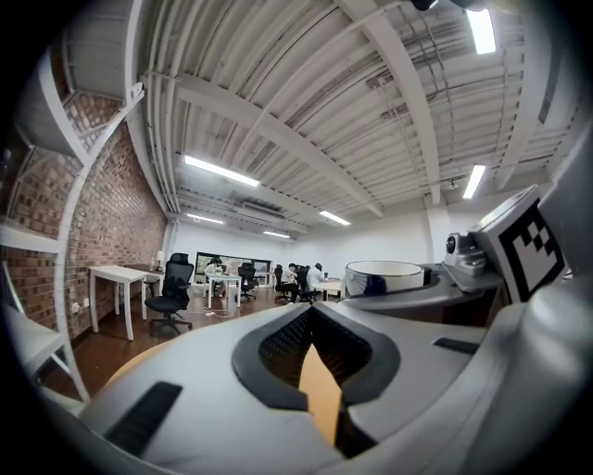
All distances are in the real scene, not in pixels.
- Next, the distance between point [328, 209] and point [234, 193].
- 2.60 meters
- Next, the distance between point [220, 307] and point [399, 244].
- 4.55 meters
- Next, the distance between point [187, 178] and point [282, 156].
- 2.30 meters
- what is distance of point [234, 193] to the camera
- 3.22 meters
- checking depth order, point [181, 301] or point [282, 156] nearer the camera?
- point [181, 301]
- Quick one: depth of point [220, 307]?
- 2.49 meters
